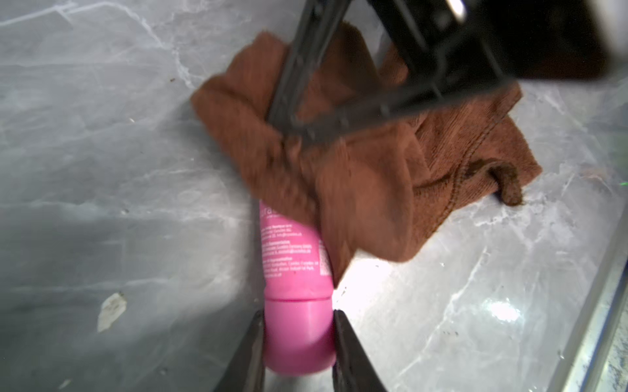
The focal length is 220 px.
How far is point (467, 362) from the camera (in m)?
0.123
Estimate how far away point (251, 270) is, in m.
0.105
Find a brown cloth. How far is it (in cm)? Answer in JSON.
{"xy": [378, 187], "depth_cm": 11.3}
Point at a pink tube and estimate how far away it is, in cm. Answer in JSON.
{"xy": [299, 351], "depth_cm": 8.2}
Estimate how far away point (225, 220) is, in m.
0.107
